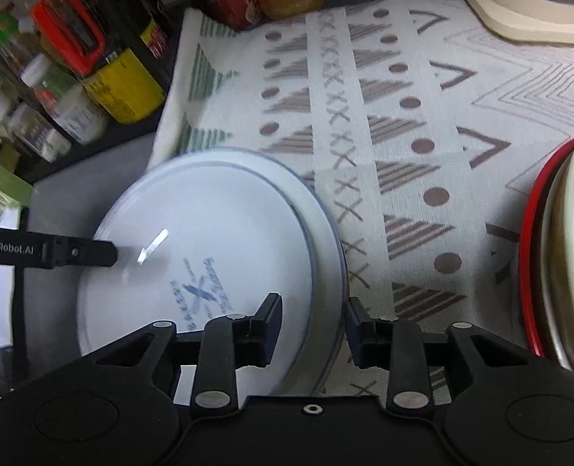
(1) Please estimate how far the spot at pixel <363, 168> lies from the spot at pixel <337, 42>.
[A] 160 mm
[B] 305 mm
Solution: A
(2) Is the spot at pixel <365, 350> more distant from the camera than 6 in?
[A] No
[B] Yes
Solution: A
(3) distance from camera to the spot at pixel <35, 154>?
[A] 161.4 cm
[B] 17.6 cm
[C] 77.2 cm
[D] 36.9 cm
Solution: D
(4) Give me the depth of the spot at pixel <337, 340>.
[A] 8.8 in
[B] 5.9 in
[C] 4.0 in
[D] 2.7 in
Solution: B
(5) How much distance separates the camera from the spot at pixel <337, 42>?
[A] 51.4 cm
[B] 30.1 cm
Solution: B
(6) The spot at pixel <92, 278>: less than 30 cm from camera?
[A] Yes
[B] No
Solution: A
